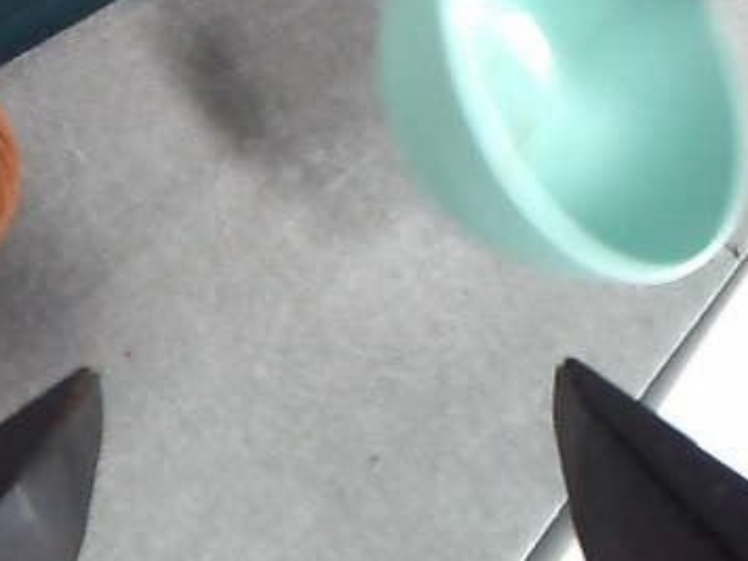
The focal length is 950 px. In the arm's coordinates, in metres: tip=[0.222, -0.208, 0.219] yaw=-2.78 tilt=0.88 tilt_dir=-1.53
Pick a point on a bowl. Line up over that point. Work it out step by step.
Bowl: at (561, 87)
Going straight down, the gripper lands at: (106, 541)
Offset right in the picture ≈ 0.132 m
Offset up in the picture ≈ 0.143 m
Picture right, in the arm's axes = (cos(yaw), sin(yaw)) = (cos(-2.78), sin(-2.78)) = (-0.935, -0.354)
Picture up, in the arm's axes = (-sin(yaw), cos(yaw)) = (0.354, -0.935)
Move = offset right · picture right + offset up · picture up = 0.132 · (-0.935, -0.354) + 0.143 · (0.354, -0.935) = (-0.073, -0.180) m
Goal = tip + move = (0.222, -0.208) + (-0.073, -0.180) = (0.149, -0.388) m
Distance to move = √((-0.073)² + (-0.180)²) = 0.194 m
Already lined up (within 0.02 m)? 0.194 ≥ 0.02, so no
